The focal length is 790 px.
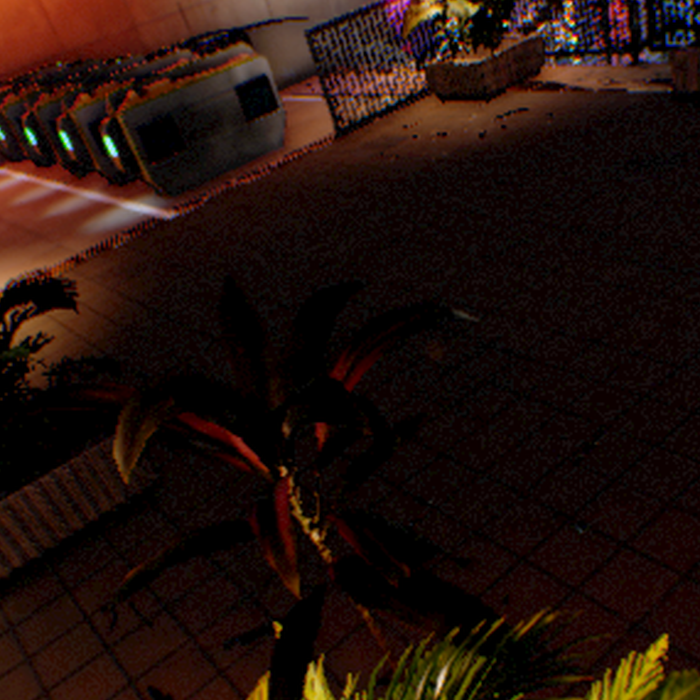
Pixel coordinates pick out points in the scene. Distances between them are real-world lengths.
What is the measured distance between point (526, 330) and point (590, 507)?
5.57ft

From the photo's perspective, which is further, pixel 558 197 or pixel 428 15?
pixel 428 15

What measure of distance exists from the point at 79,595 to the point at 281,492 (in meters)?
3.15

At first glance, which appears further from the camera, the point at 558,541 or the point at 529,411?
the point at 529,411

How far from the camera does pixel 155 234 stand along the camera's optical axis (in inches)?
358

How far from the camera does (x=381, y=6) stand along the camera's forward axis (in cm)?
999

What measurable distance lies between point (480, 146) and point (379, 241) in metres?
2.19

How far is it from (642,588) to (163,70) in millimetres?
10727

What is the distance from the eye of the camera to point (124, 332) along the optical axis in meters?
6.79

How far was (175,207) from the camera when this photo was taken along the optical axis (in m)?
9.86

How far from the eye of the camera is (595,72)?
9447 millimetres

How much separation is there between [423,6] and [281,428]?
9.39 meters

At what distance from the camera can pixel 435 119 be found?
982 centimetres

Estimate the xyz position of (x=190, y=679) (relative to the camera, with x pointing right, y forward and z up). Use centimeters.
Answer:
(-64, 312, -135)

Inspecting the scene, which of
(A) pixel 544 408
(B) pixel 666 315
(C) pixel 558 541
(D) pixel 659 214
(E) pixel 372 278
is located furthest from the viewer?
(E) pixel 372 278

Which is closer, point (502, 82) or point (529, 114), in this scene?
point (529, 114)

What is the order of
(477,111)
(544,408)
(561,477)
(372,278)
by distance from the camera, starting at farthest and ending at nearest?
1. (477,111)
2. (372,278)
3. (544,408)
4. (561,477)

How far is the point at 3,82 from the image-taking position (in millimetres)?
16256

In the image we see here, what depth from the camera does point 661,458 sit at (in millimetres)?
3354

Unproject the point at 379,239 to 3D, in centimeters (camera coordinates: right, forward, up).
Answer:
(29, 687, 88)

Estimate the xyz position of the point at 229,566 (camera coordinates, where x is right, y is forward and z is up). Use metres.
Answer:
(-0.55, 3.68, -1.04)

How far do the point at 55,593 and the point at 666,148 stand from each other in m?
5.72

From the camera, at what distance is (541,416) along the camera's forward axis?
392 cm
